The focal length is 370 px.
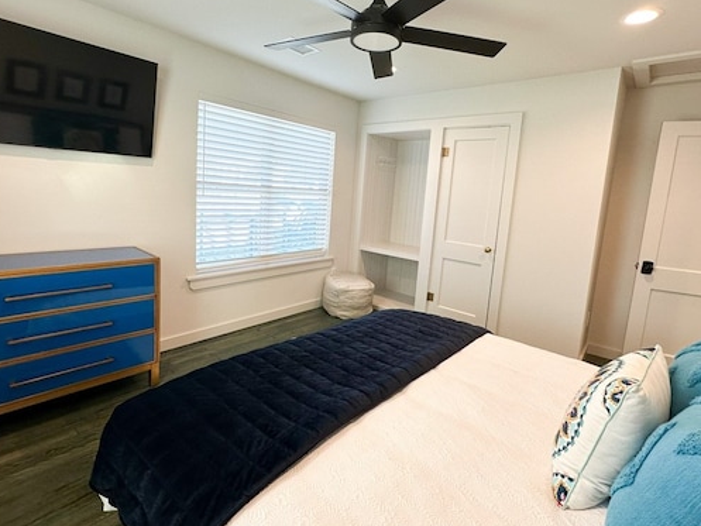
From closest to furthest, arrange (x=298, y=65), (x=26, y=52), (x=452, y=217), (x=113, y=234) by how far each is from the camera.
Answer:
(x=26, y=52), (x=113, y=234), (x=298, y=65), (x=452, y=217)

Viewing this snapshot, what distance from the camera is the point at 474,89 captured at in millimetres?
3452

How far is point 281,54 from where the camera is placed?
9.39ft

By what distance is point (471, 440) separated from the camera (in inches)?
52.8

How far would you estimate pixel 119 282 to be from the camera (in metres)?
2.25

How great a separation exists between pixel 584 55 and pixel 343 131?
7.79 feet

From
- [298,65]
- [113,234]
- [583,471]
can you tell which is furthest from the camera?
[298,65]

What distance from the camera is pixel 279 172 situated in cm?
361

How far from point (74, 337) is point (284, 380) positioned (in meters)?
1.43

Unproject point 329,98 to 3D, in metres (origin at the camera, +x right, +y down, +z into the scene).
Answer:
(-0.24, -1.83, 3.91)

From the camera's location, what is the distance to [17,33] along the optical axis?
1.90 m

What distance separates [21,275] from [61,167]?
79cm

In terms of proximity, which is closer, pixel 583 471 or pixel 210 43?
pixel 583 471

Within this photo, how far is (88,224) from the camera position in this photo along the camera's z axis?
2432 mm

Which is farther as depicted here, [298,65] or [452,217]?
[452,217]

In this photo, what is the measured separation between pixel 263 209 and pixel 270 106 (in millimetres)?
981

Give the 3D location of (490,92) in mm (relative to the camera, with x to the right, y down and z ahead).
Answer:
(1304, -1613, 3370)

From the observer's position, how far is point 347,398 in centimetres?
147

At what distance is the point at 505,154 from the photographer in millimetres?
3361

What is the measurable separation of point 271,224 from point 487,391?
264cm

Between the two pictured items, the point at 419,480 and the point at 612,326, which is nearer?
the point at 419,480

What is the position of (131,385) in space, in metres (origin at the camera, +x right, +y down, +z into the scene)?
(-1.50, 0.83, 2.54)

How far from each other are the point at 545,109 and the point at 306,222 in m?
2.52
